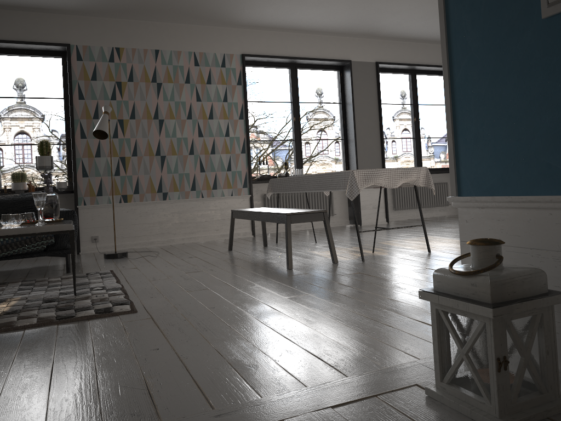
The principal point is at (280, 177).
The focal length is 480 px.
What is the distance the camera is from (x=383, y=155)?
7841mm

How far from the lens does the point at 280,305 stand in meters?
2.75

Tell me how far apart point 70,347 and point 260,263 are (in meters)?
2.30

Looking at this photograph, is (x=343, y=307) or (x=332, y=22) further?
(x=332, y=22)

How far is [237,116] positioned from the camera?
22.7 feet

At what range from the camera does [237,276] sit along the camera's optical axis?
3.78 m

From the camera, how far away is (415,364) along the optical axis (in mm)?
1749

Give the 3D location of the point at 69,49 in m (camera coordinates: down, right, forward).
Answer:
(-1.60, -2.64, 6.05)

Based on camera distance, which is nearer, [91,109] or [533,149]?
[533,149]

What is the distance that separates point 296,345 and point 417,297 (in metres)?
0.99

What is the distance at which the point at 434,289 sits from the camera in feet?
4.89

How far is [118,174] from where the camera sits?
6250 millimetres

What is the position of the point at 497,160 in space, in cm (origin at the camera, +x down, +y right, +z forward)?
(-6, 74, 165)

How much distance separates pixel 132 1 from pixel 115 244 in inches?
113

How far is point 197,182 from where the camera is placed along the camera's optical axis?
665 centimetres

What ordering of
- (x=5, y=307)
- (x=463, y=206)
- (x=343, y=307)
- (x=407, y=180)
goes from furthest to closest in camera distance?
(x=407, y=180)
(x=5, y=307)
(x=343, y=307)
(x=463, y=206)

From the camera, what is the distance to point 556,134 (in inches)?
56.7

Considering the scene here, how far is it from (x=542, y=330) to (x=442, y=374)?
1.03 ft

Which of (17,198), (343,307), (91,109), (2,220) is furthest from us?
(91,109)

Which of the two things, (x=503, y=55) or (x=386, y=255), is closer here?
(x=503, y=55)

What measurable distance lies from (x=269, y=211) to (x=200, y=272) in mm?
829

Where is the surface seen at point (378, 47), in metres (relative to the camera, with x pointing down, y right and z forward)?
(-2.13, 1.60, 7.93)

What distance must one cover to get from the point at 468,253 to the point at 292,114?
20.2ft
